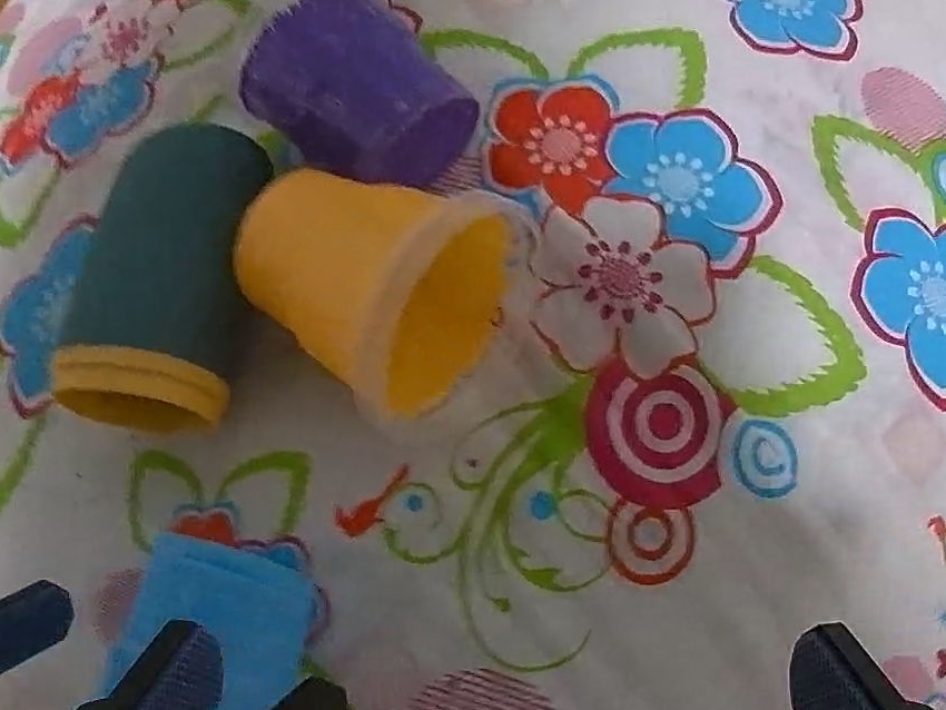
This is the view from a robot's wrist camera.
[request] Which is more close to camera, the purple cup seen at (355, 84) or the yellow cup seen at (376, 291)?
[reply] The yellow cup sits closer.
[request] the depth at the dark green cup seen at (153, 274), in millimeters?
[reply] I'd say 198 mm.
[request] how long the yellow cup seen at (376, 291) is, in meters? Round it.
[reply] Roughly 0.09 m.
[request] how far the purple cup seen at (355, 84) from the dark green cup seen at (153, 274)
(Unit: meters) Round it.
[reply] Estimated: 0.09 m.
